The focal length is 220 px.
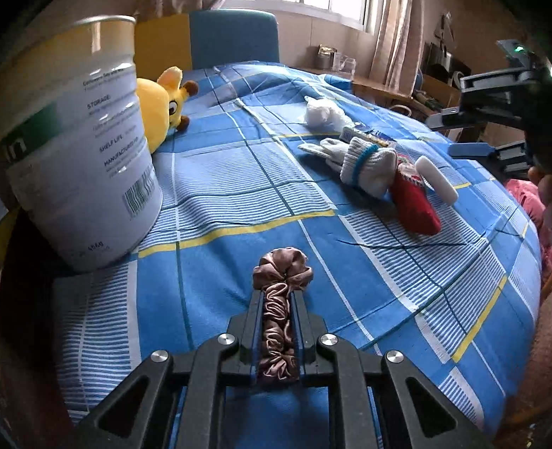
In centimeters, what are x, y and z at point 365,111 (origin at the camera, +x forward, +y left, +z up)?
(43.0, -21.0, 27.0)

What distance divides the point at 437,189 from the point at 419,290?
0.354 feet

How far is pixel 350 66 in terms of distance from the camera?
1.064 m

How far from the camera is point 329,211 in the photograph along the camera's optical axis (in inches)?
7.16

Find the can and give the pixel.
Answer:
(79,142)

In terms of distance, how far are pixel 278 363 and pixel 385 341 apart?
65mm

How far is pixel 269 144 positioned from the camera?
0.862 feet

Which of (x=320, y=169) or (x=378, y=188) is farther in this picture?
(x=320, y=169)

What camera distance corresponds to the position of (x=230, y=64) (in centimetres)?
62.9

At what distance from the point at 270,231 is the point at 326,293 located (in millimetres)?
61

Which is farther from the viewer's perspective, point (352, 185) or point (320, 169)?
point (320, 169)

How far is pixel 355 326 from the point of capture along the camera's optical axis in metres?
0.110

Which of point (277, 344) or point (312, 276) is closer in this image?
point (277, 344)

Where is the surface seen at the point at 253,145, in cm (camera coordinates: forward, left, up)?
(26.0, 2.8, 10.0)

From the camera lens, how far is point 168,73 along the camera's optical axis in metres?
0.203

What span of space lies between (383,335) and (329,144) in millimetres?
203

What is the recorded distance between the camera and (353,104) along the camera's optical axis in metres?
0.439

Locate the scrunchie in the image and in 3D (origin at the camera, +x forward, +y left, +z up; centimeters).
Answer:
(279, 311), at (10.4, -0.2, -4.4)

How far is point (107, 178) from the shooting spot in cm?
10.1
